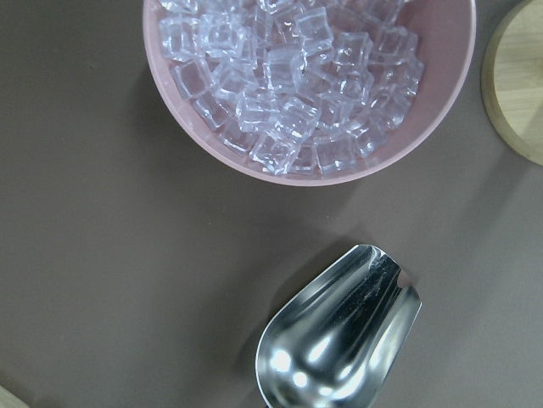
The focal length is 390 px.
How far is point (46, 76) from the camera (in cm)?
33.6
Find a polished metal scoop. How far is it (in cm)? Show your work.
Position in the image: (328, 348)
Opposite edges: (283, 307), (393, 362)
Span in the image = sqrt((393 - 283)**2 + (362 - 307)**2) = 123 px
Physical span ~ 9.6 cm
Distance = focal length * physical span / span in the image = 390 * 9.6 / 123 = 30.4 cm
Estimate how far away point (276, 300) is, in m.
0.334
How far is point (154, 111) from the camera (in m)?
0.334
